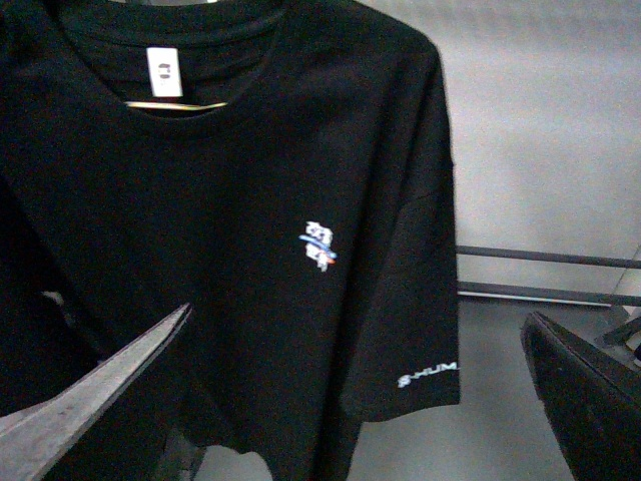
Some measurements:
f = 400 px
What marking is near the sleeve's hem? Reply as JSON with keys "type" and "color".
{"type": "lettering", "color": "white"}

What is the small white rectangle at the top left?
A clothing label

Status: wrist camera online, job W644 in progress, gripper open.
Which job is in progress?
Job W644

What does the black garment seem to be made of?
It seems to be made of soft fabric, such as cotton.

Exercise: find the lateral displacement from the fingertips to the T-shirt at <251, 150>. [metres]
0.060 meters left.

